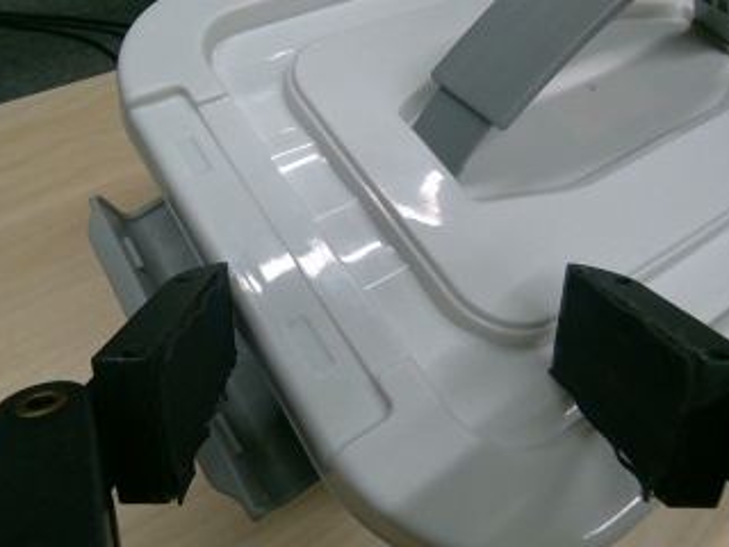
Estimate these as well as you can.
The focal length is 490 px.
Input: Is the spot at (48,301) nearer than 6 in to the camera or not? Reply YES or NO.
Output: NO.
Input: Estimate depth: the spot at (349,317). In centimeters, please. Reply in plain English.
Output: The z-distance from the camera to the spot at (349,317) is 9.5 cm.
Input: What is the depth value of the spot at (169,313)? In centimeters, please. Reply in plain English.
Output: The spot at (169,313) appears at a camera distance of 7.5 cm.
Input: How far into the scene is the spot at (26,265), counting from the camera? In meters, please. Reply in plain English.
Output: The spot at (26,265) sits 0.231 m from the camera.
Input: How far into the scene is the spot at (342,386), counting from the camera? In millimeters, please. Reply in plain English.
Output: The spot at (342,386) appears at a camera distance of 88 mm.
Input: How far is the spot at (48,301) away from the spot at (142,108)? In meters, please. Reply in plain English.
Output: distance from the spot at (48,301) to the spot at (142,108) is roughly 0.151 m
